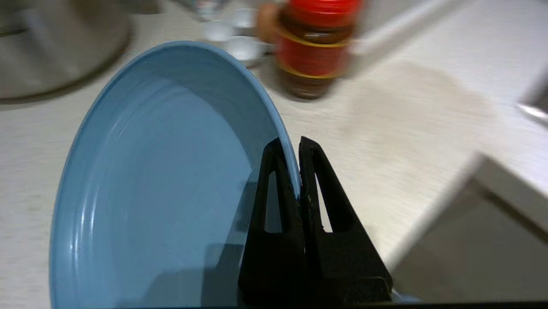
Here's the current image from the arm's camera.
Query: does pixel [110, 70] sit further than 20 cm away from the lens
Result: Yes.
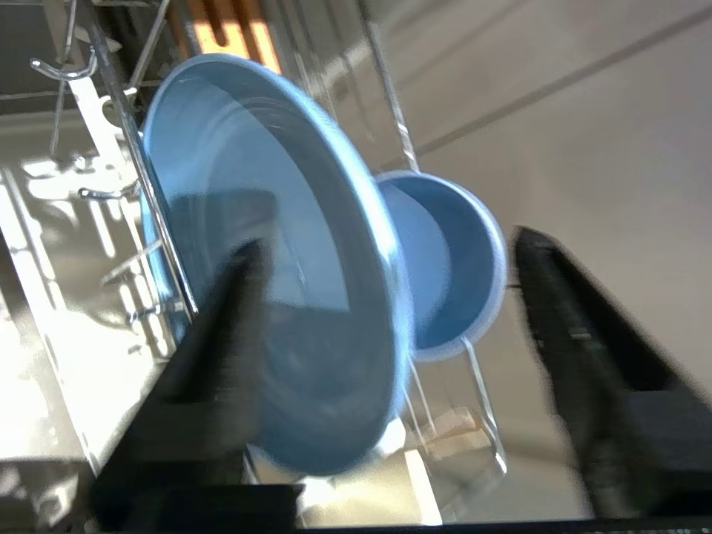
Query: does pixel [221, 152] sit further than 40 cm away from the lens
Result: No.
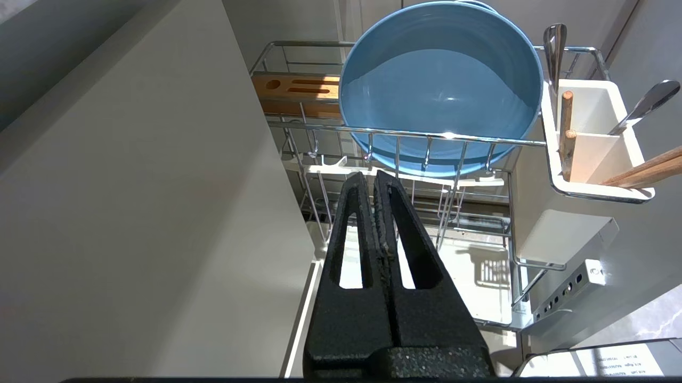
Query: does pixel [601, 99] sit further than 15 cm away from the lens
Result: Yes.
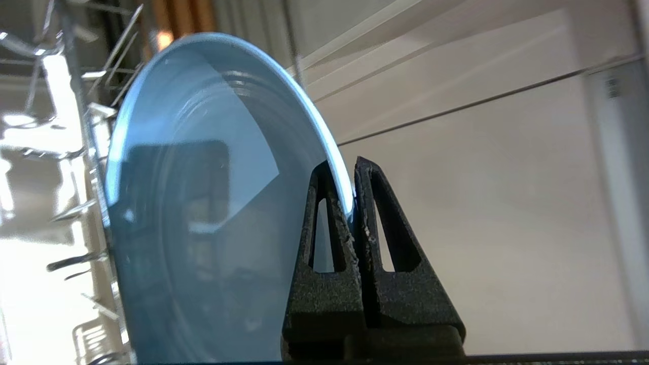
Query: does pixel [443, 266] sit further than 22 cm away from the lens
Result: Yes.
